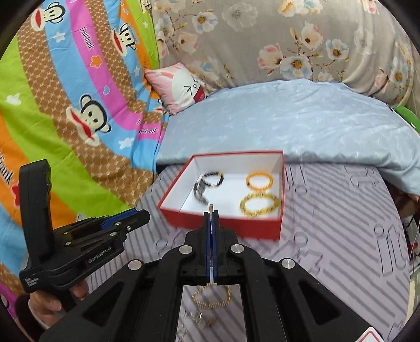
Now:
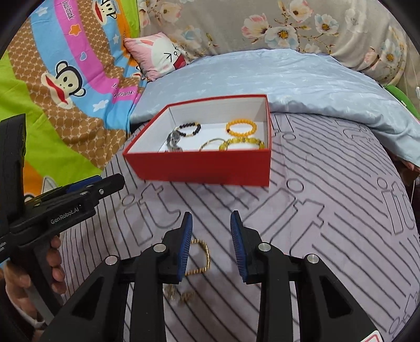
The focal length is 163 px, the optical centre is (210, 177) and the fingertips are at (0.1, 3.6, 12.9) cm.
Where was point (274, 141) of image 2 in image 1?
[287, 196]
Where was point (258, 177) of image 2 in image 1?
[271, 235]
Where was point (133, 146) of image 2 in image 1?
[165, 199]
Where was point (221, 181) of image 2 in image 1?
[241, 235]
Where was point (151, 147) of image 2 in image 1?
[180, 199]
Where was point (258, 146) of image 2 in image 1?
[273, 202]
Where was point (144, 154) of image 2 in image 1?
[177, 212]
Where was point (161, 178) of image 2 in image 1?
[190, 227]
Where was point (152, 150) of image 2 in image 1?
[183, 206]
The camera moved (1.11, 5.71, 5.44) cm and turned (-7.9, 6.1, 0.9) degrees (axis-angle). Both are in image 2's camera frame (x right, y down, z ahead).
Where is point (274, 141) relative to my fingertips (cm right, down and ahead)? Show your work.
In image 1: (287, 196)
Lens distortion: too large to triangulate
Depth ≈ 27.7 cm
Right of the camera ≈ 11.6 cm
Down from the camera ≈ -6.5 cm
From the fingertips = (right, down, depth) − fingertips = (11.6, -6.5, 27.7) − (0.1, 3.6, 12.9) = (11.5, -10.1, 14.8) cm
Would closing now pinch that exact spot? no
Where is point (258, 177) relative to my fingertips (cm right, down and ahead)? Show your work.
In image 1: (271, 235)
Lens distortion: too large to triangulate
Depth ≈ 20.3 cm
Right of the camera = (x − centre x) × depth ÷ focal length = (258 − 210) × 20.3 ÷ 163 = 6.0 cm
Down from the camera = (y − centre y) × depth ÷ focal length = (177 − 177) × 20.3 ÷ 163 = 0.0 cm
From the fingertips = (right, down, depth) − fingertips = (6.0, 0.0, 20.3) − (0.1, 3.6, 12.9) = (5.9, -3.6, 7.4) cm
Would closing now pinch that exact spot? no
